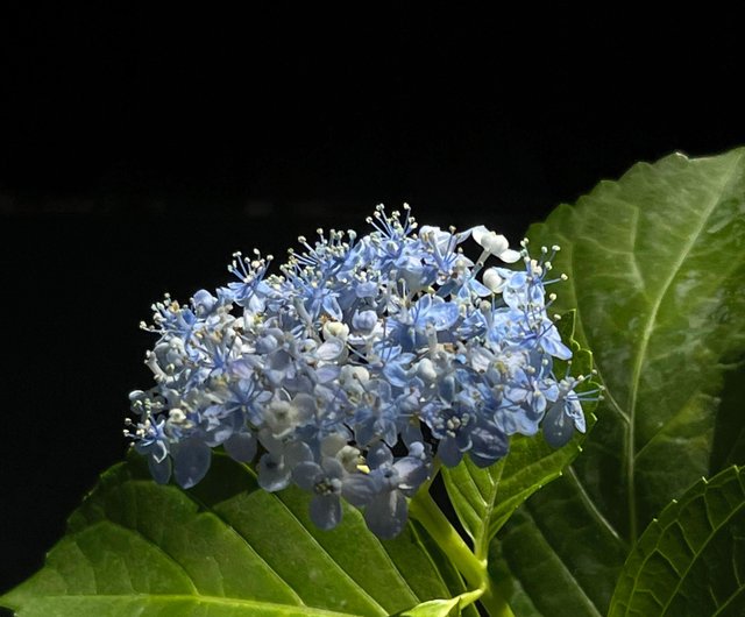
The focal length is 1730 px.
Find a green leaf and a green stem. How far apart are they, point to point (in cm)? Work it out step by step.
Green leaf: at (517, 467), depth ≈ 33.2 cm
Green stem: at (458, 552), depth ≈ 31.2 cm
Gap in the image plane ≈ 1.8 cm
Depth gap = 33.2 - 31.2 = 2.0 cm
Distance = sqrt(gap in the image plane^2 + depth gap^2) = sqrt(1.8^2 + 2.0^2) = 2.7 cm
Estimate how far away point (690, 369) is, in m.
0.365
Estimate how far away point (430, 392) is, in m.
0.284
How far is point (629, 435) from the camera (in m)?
0.365
